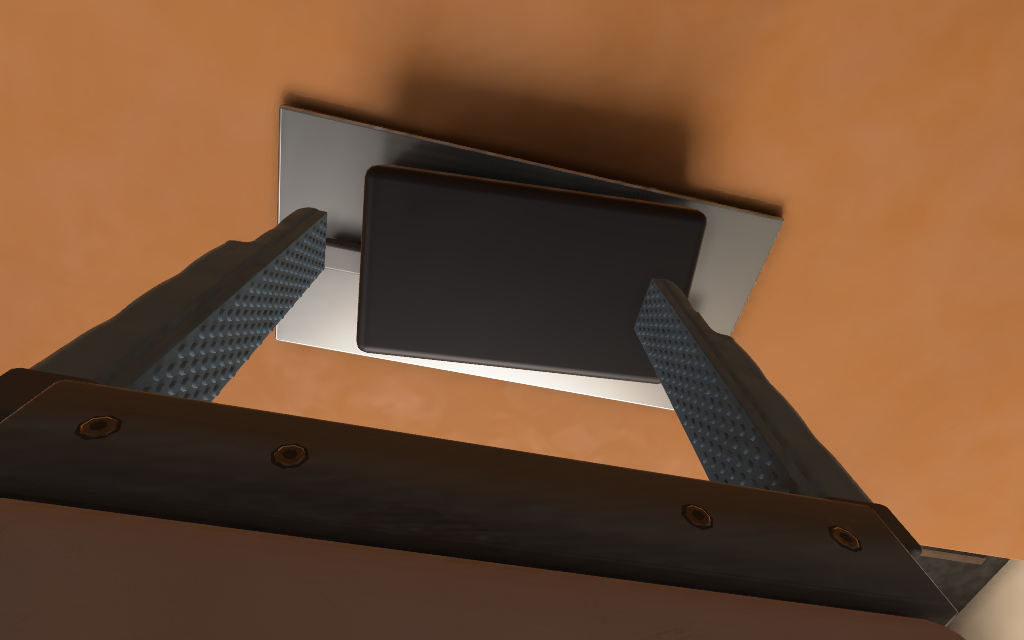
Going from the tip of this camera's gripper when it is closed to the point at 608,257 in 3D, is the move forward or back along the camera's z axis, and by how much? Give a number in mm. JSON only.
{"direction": "forward", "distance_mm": 34}

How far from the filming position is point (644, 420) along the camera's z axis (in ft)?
1.101

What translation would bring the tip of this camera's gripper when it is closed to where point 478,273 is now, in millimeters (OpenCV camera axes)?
(-7, -3, 33)

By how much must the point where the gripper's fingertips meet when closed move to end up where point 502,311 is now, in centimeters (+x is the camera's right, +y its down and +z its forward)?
(0.4, 1.5, 4.0)

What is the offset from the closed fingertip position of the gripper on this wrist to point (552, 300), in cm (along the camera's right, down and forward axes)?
(2.8, 1.0, 3.9)

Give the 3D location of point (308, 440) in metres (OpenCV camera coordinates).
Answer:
(-0.029, 0.017, 0.073)

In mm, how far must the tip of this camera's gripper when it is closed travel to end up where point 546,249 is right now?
43

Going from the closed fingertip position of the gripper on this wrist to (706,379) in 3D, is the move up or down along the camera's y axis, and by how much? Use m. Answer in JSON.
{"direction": "down", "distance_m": 0.036}

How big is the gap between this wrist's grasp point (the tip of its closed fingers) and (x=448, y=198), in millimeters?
46

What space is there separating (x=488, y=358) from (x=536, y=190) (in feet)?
0.274

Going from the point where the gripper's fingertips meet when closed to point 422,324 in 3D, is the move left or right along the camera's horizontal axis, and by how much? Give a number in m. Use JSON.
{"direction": "left", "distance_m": 0.034}

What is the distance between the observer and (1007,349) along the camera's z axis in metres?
0.316

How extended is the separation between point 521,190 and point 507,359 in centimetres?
8.1

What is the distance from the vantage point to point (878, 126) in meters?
0.256

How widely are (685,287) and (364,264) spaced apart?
6.00 inches

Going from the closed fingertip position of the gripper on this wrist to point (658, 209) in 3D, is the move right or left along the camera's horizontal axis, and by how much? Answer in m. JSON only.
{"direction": "right", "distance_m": 0.076}

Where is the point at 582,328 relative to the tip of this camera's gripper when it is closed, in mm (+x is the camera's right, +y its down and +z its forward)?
(43, 23, 44)

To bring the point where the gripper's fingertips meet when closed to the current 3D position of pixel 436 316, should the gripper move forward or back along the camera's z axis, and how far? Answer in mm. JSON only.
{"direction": "forward", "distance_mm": 39}

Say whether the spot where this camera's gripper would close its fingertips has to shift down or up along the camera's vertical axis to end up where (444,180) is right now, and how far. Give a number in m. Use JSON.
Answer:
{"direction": "up", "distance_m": 0.043}

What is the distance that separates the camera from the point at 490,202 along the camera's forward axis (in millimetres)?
231
